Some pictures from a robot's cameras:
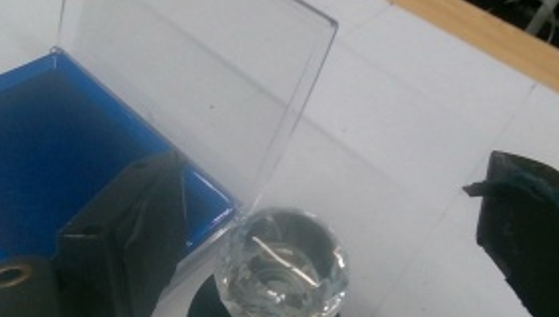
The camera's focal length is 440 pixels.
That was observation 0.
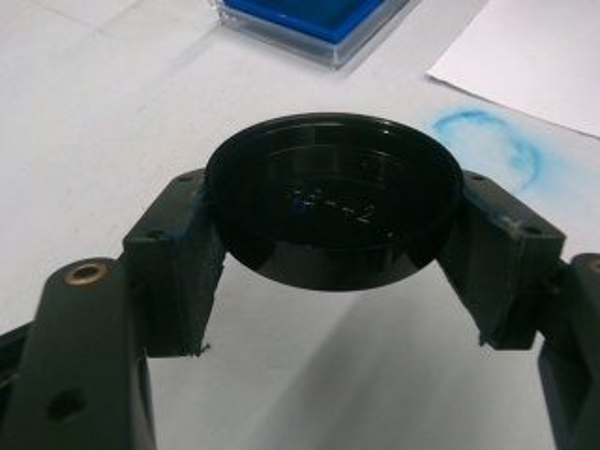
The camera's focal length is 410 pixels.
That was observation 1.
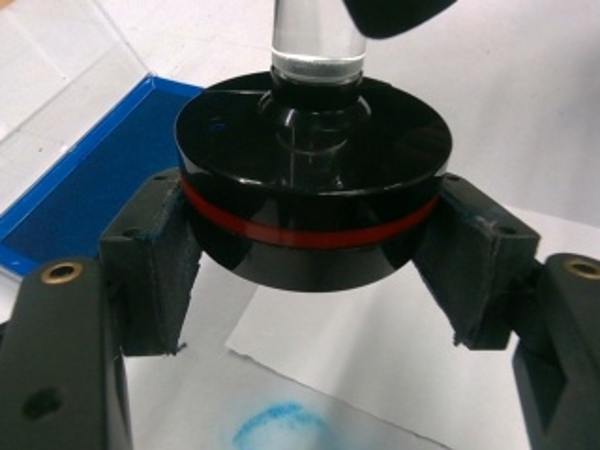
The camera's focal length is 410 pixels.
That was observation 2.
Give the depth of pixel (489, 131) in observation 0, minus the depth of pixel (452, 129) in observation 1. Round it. 8 centimeters
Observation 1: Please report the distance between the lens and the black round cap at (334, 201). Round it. 9 centimeters
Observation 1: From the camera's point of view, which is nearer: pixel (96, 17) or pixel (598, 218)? pixel (598, 218)
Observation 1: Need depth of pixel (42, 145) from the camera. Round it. 21 centimeters
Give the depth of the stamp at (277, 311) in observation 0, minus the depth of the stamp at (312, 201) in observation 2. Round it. 4 centimeters
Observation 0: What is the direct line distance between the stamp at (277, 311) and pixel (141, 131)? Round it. 13 centimeters
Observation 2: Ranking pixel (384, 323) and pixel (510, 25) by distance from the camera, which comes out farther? pixel (510, 25)
